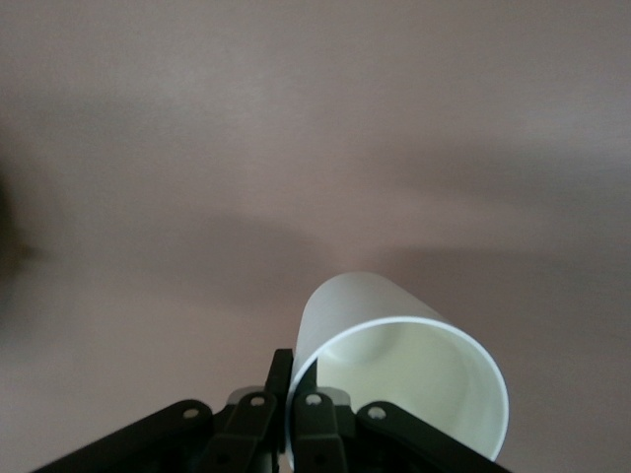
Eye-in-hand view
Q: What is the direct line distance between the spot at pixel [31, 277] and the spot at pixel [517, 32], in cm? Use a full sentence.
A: Going straight from the spot at pixel [31, 277] to the spot at pixel [517, 32] covers 41.1 cm.
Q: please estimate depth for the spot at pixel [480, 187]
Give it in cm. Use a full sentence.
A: The camera is separated from the spot at pixel [480, 187] by 25.7 cm.
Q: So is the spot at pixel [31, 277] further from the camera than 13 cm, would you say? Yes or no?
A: Yes
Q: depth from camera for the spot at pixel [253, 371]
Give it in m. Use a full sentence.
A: From the viewpoint of this photo, the spot at pixel [253, 371] is 0.320 m away.
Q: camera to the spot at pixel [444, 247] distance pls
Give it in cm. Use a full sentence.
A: The range from the camera to the spot at pixel [444, 247] is 27.1 cm.
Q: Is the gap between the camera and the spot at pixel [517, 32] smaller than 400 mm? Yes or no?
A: Yes
